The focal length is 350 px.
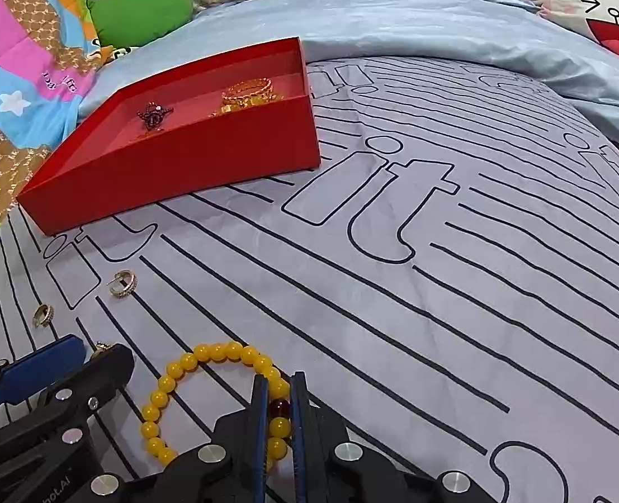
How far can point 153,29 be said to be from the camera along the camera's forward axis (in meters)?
0.82

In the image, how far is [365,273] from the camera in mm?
157

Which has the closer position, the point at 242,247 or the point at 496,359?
the point at 496,359

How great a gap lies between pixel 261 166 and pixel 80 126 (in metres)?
0.24

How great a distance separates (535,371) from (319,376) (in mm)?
88

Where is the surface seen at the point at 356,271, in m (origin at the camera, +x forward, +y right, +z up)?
(0.158, 0.022, -0.009)

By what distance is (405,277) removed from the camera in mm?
152

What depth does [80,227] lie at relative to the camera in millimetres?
235

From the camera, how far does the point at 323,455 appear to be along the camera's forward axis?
2.91 inches

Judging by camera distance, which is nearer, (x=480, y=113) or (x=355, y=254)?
(x=355, y=254)

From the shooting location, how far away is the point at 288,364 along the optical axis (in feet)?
0.43

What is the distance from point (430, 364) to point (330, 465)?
0.07 metres

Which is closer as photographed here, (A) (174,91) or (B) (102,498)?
(B) (102,498)

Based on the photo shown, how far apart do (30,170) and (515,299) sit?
1.810ft

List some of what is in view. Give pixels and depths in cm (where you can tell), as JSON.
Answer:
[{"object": "yellow bead bracelet", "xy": [189, 366]}, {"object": "dark red bead", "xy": [277, 407], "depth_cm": 11.6}]

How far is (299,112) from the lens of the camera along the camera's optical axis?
18.8 centimetres

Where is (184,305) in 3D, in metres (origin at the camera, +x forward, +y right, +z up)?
(0.161, -0.061, -0.026)

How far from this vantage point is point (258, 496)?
61 millimetres
